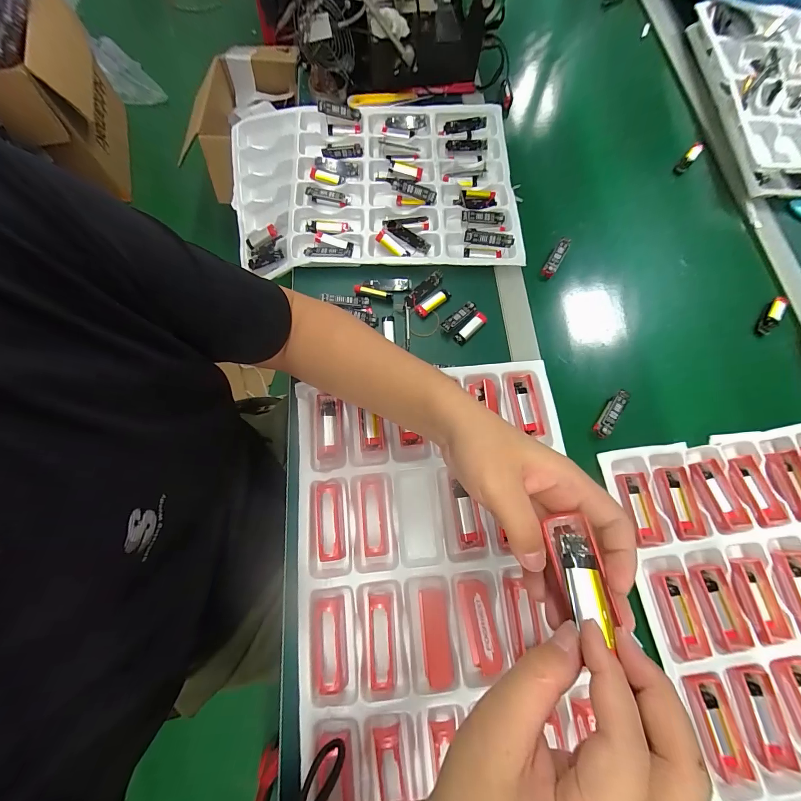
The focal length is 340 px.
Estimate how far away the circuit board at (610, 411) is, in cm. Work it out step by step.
Opposite edges: (624, 390), (597, 437)
Actual span ≈ 7.1 cm
Apparent span = √((624 - 597)² + (437 - 390)²) = 54 px
Depth = focal length × actual span / apparent span = 340 × 7.1 / 54 = 44.7 cm
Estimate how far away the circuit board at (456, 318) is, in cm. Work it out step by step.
Opposite edges: (441, 331), (475, 305)
Actual span ≈ 5.9 cm
Apparent span = √((475 - 441)² + (331 - 305)²) = 43 px
Depth = focal length × actual span / apparent span = 340 × 5.9 / 43 = 46.7 cm
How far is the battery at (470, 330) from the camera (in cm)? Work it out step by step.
Opposite edges: (456, 342), (484, 314)
Actual span ≈ 5.5 cm
Apparent span = √((484 - 456)² + (342 - 314)²) = 40 px
Depth = focal length × actual span / apparent span = 340 × 5.5 / 40 = 46.8 cm
